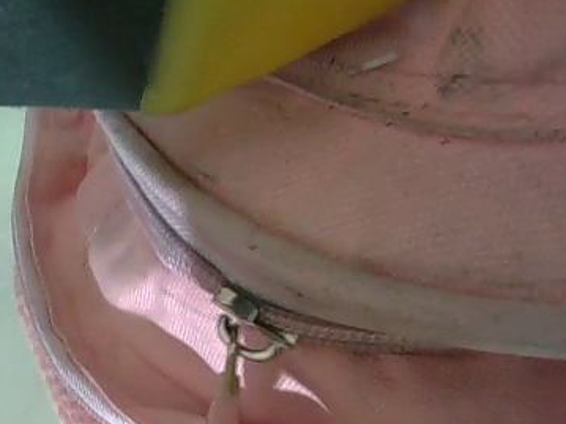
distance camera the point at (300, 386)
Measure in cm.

~9.6 cm

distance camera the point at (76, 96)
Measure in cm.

~6.6 cm

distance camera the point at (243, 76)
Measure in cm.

~6.6 cm

